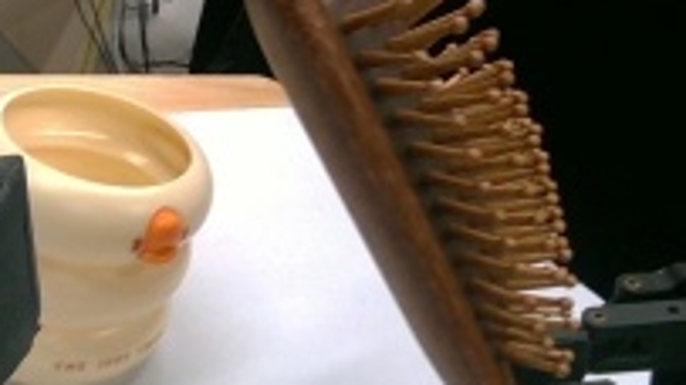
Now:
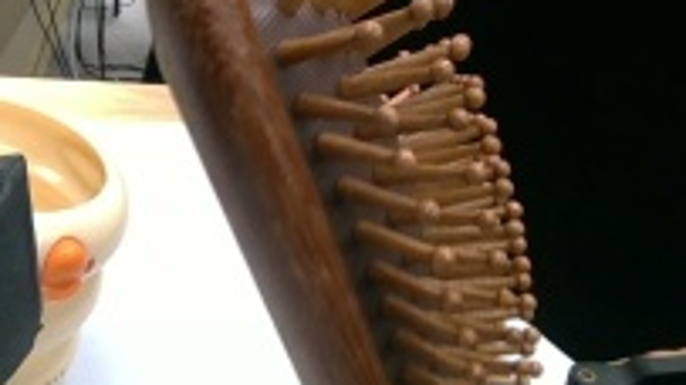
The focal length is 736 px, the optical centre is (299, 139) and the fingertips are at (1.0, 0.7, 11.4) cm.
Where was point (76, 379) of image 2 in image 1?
[174, 338]
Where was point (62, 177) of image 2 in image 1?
[147, 159]
